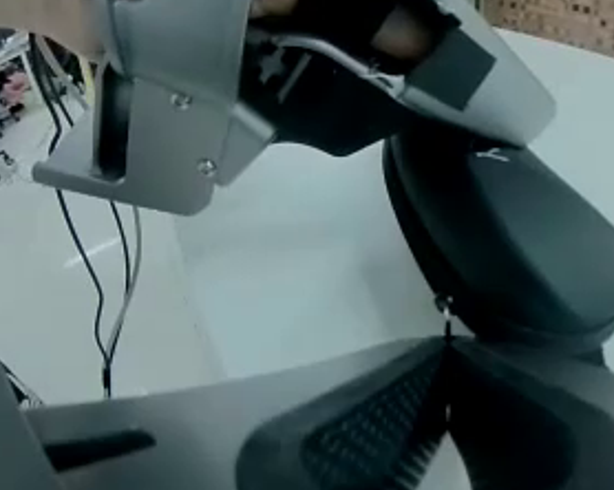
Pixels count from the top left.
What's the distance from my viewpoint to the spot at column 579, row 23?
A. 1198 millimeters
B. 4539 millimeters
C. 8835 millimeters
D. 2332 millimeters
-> A
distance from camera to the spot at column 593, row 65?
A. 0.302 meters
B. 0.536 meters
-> A
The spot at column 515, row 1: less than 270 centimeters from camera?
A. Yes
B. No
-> A
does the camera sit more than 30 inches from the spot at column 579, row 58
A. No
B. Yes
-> A
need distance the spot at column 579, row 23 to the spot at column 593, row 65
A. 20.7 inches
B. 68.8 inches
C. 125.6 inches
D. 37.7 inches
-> B
